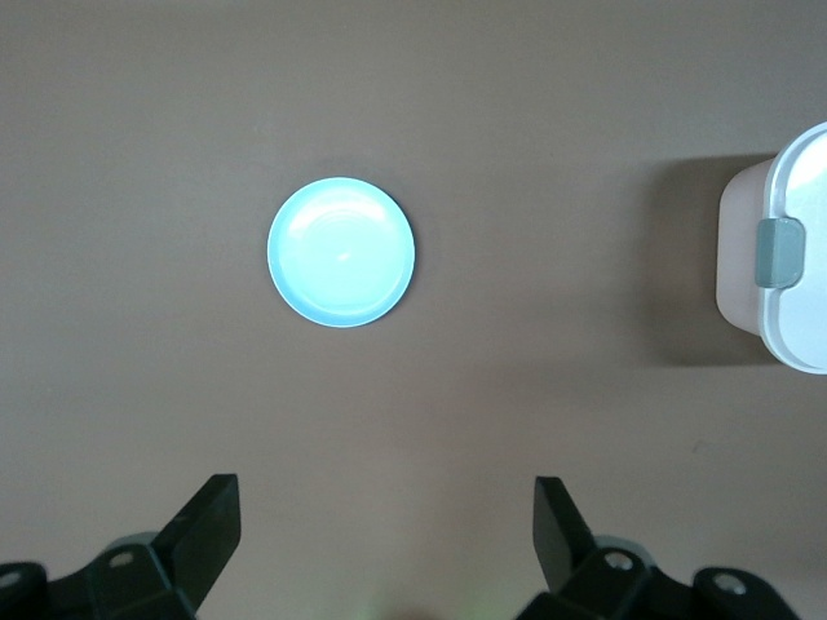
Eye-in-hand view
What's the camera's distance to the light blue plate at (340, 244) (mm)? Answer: Roughly 630mm.
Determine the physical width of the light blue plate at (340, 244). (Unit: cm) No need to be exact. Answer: The light blue plate at (340, 244): about 18cm.
